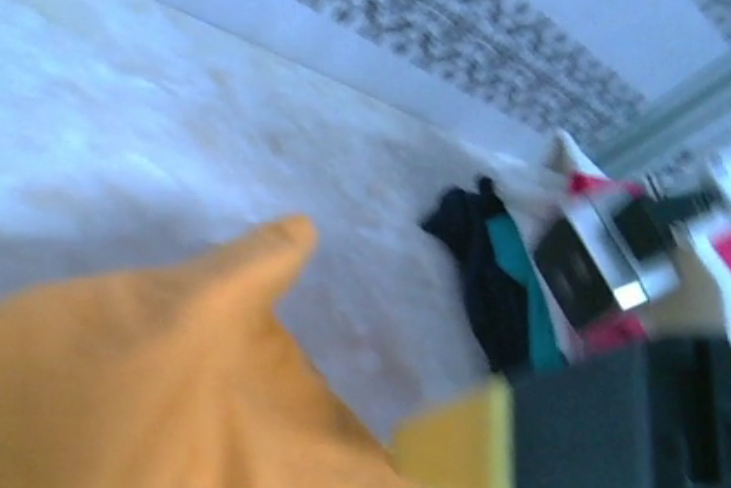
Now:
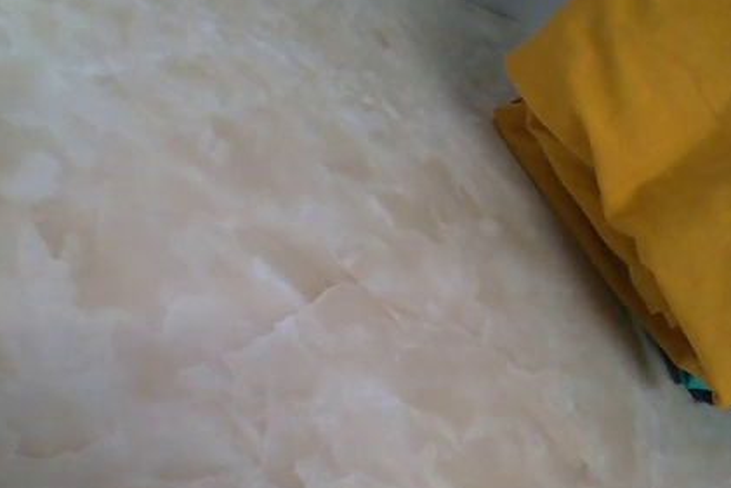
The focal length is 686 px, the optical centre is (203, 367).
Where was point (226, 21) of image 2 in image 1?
[98, 131]
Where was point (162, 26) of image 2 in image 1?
[18, 141]
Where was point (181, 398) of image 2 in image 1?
out of view
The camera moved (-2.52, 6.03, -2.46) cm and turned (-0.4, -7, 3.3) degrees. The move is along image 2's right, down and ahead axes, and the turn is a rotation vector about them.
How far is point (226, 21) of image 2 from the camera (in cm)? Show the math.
Match in image 1: (98, 131)
Lens distortion: small
Without the rotation = (98, 131) rotated by (0.4, 7, -3.3) degrees = (169, 133)
Shift in y = 133 - 21 = 112 px
Pixels from centre = 133 - 367 = -234 px
Depth = (focal length * move down - pixels from centre * move ahead) / shift = (686 * 6.03 - (-234) * (-2.46)) / 112 = (4136.58 - 575.64) / 112 = 3560.94 / 112 = 31.8 cm
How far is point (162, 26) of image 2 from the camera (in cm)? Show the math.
Match in image 1: (18, 141)
Lens distortion: small
Without the rotation = (18, 141) rotated by (0.4, 7, -3.3) degrees = (93, 150)
Shift in y = 150 - 26 = 124 px
Pixels from centre = 150 - 367 = -217 px
Depth = (focal length * move down - pixels from centre * move ahead) / shift = (686 * 6.03 - (-217) * (-2.46)) / 124 = (4136.58 - 533.82) / 124 = 3602.76 / 124 = 29.1 cm
